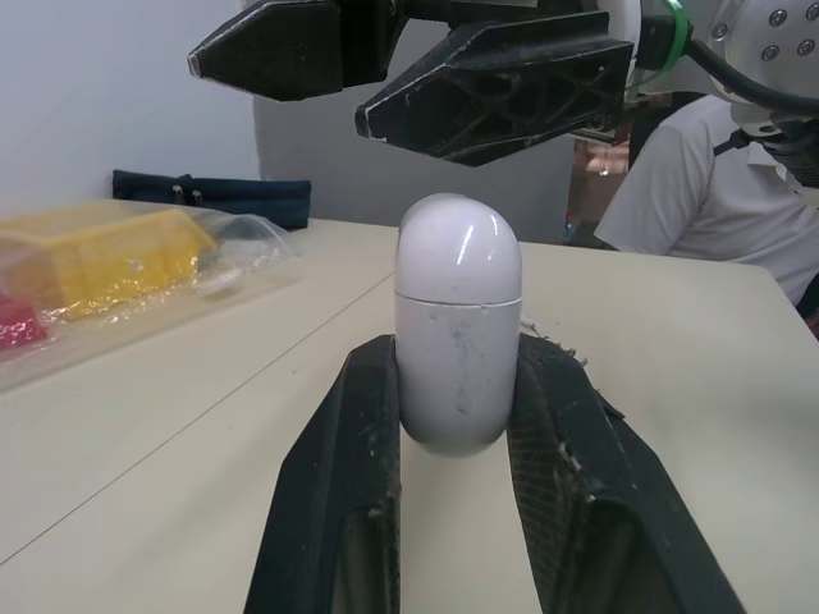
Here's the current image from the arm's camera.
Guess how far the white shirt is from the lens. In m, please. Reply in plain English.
Around 0.861 metres.

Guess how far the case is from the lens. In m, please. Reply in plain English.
Around 0.077 metres.

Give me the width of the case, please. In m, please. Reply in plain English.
It measures about 0.020 metres.

